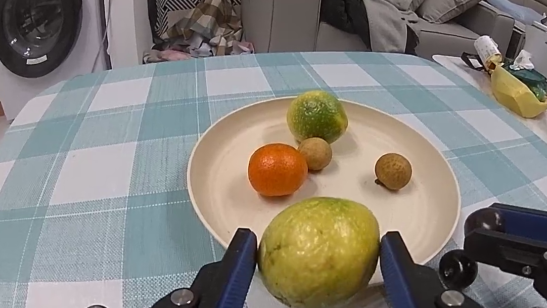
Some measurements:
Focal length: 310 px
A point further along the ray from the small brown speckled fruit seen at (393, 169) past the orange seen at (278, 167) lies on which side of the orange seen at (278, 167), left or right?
Left
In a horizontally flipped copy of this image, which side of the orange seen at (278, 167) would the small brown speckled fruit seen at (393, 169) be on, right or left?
Left
